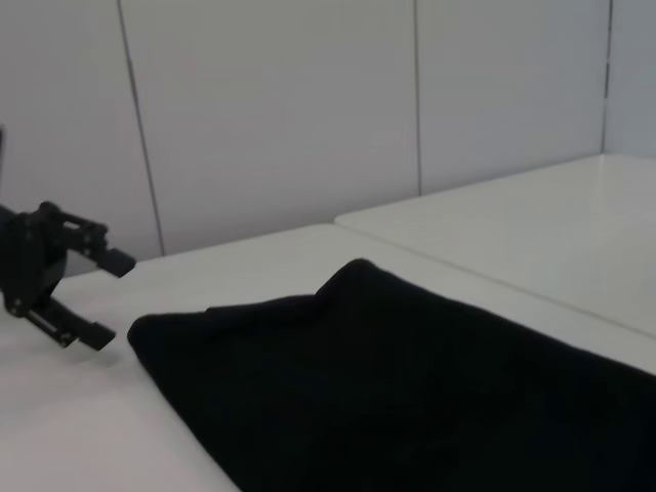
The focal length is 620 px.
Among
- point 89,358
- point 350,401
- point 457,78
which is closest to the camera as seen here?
point 350,401

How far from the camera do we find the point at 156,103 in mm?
745

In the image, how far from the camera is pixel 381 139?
0.906 metres

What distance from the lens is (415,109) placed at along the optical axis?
91.9 centimetres

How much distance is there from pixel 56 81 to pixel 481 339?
53.6cm

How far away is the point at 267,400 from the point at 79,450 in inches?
4.47

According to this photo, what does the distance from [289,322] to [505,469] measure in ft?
0.766

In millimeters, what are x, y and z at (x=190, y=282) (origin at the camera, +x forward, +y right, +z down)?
(645, -150, 36)

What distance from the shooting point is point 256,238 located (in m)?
0.786

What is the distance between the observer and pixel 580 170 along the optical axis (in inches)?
40.39

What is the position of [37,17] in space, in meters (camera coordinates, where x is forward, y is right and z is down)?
(0.667, -0.316, -0.245)

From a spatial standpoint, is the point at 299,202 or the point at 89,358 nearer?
the point at 89,358

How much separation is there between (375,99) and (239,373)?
55.4 centimetres

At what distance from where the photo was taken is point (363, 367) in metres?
0.433

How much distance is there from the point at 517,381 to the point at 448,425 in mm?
69

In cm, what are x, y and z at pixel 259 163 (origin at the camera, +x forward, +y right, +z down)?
(82.5, -9.9, -11.2)

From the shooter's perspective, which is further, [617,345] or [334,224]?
[334,224]

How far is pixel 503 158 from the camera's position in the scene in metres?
1.025

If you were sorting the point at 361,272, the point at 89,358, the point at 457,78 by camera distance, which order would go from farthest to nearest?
the point at 457,78
the point at 361,272
the point at 89,358

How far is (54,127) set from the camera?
27.62 inches

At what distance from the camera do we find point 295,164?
2.792ft

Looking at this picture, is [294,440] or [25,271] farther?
[25,271]

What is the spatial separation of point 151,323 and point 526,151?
0.745 metres
